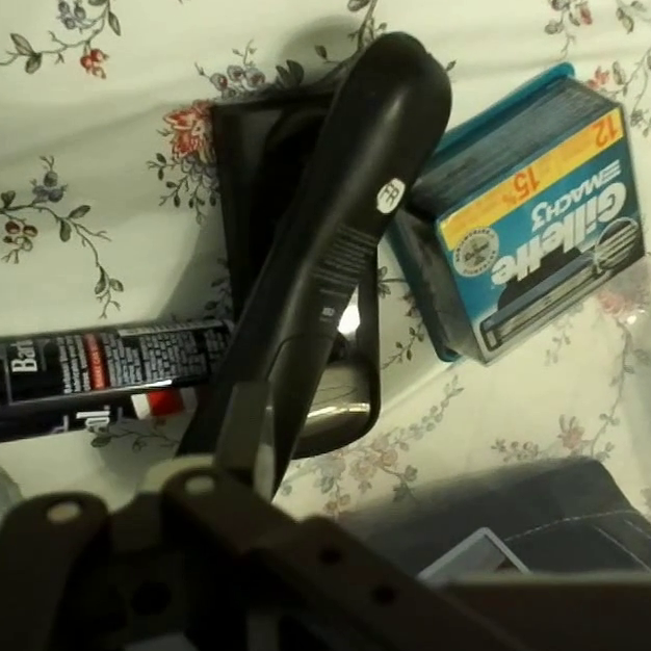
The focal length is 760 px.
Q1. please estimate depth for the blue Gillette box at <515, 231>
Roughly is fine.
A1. ~30 centimeters.

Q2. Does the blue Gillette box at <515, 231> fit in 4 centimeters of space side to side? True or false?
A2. False.

